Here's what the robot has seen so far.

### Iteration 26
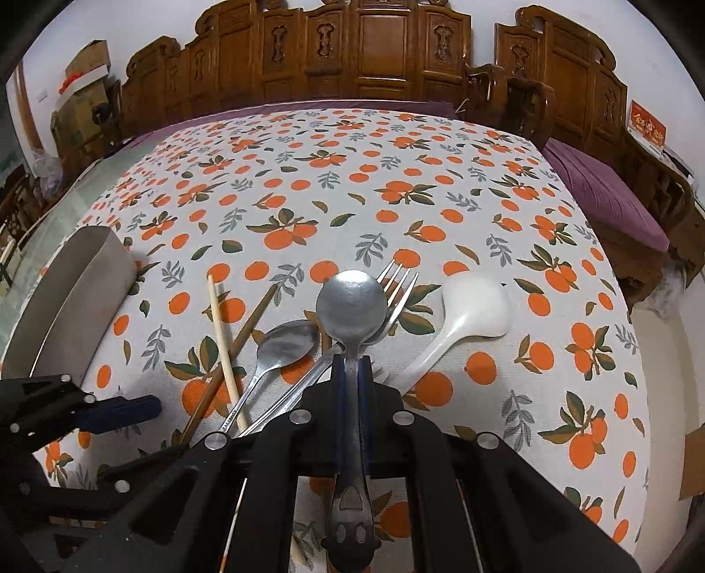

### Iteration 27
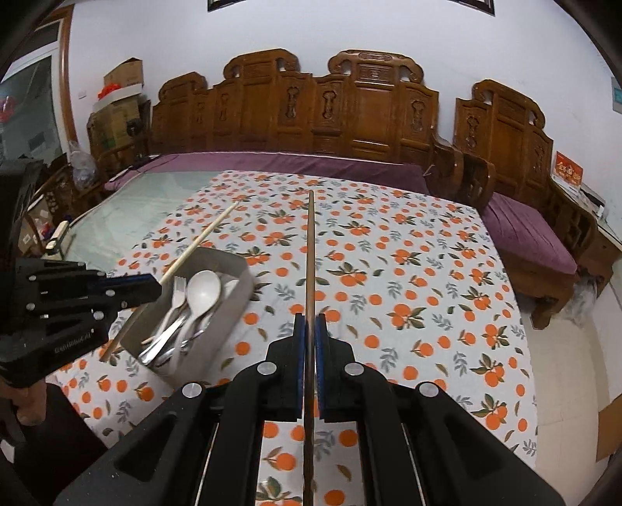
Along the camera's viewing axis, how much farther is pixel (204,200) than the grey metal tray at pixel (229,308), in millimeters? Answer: Roughly 312 mm farther from the camera.
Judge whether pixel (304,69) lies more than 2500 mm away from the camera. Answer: no
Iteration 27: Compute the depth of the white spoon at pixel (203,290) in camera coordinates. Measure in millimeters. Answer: About 321 mm.
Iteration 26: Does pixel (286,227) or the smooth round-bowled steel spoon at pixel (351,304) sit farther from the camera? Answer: Pixel (286,227) lies farther out.
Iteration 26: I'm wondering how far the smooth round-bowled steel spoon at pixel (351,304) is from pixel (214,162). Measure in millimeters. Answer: The distance is about 341 mm.
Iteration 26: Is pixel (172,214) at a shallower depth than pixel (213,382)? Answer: no
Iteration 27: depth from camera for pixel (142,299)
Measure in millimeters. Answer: Around 145 mm.
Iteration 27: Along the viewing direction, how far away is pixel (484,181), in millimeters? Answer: 616 mm from the camera.
